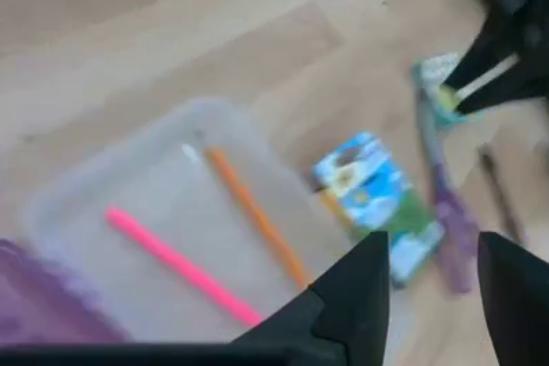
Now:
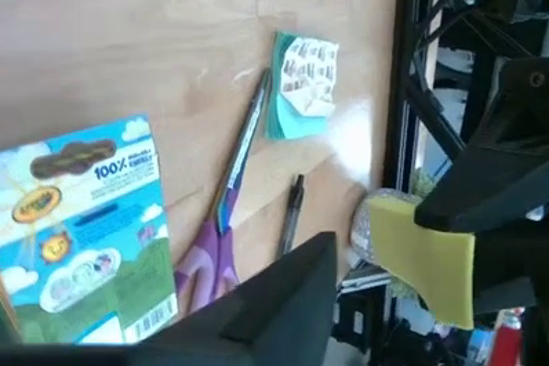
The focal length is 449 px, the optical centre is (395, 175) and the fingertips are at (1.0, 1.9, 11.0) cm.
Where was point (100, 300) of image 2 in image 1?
[394, 222]
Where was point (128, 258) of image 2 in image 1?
[397, 200]
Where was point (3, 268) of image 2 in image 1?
[345, 209]
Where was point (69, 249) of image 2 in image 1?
[368, 198]
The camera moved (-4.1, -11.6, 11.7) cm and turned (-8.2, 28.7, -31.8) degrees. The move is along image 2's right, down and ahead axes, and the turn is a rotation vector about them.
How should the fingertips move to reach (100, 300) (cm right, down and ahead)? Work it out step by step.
Match in image 1: (394, 222)
Lens distortion: small
Corrected for the turn = (394, 222) rotated by (8.2, -28.7, 31.8) degrees = (150, 85)
Disparity in y = 85 - 300 = -215 px
Pixels from centre = 85 - 175 = -90 px
Depth = (focal length * move down - pixels from centre * move ahead) / disparity = (449 * (-11.6) - (-90) * 11.7) / (-215) = (-5208.4 - (-1053)) / (-215) = -4155.4 / (-215) = 19.3 cm
Right of the camera ≈ -12.9 cm
Down from the camera ≈ 5.4 cm
From the fingertips = (right, down, depth) - fingertips = (-12.9, 5.4, 19.3) - (1.0, 1.9, 11.0) = (-13.9, 3.5, 8.3) cm
If I closed now, would that point be between the fingertips? no
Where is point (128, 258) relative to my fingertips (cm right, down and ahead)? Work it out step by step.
Match in image 1: (397, 200)
Lens distortion: small
Corrected for the turn = (397, 200) rotated by (8.2, -28.7, 31.8) degrees = (167, 65)
Disparity in y = 65 - 258 = -193 px
Pixels from centre = 65 - 175 = -110 px
Depth = (focal length * move down - pixels from centre * move ahead) / disparity = (449 * (-11.6) - (-110) * 11.7) / (-193) = (-5208.4 - (-1287)) / (-193) = -3921.4 / (-193) = 20.3 cm
Right of the camera = (x - centre x) * depth / focal length = (128 - 395) * 20.3 / 449 = -12.1 cm
Down from the camera = (y - centre y) * depth / focal length = (258 - 175) * 20.3 / 449 = 3.8 cm
From the fingertips = (right, down, depth) - fingertips = (-12.1, 3.8, 20.3) - (1.0, 1.9, 11.0) = (-13.1, 1.9, 9.3) cm
If I closed now, would that point be between the fingertips? no
